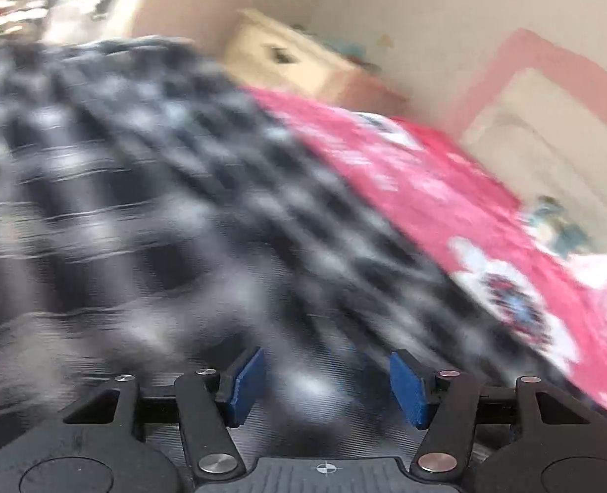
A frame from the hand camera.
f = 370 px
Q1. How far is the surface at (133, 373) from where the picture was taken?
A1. Approx. 127 millimetres

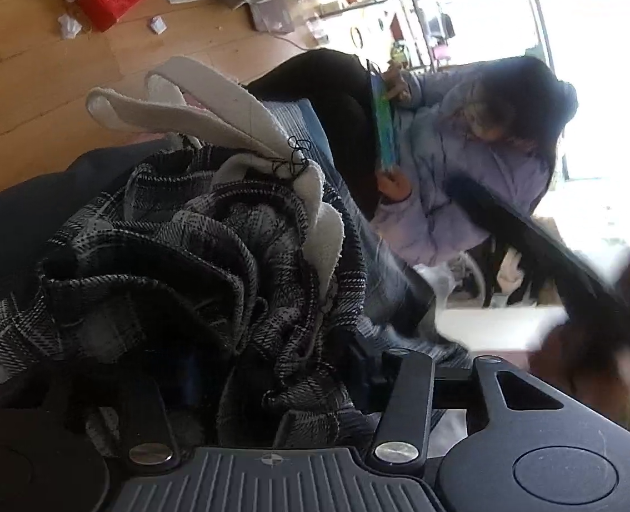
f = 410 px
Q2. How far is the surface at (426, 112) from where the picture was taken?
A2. Approx. 863 millimetres

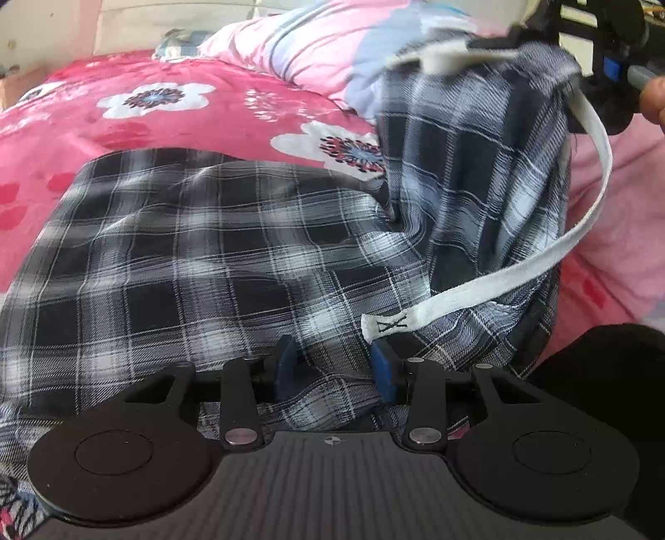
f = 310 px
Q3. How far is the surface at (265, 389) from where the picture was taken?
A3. Approx. 91 millimetres

